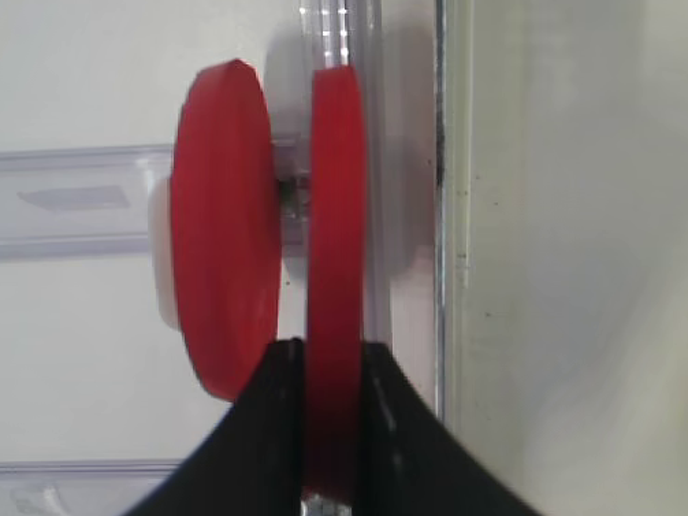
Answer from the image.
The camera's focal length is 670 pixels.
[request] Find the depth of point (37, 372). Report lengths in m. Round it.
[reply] 0.23
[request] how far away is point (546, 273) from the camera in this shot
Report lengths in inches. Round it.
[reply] 8
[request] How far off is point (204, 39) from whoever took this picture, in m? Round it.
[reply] 0.19
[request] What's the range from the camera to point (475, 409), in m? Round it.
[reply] 0.23
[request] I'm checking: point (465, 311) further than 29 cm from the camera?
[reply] no
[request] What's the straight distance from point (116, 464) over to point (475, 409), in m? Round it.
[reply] 0.13
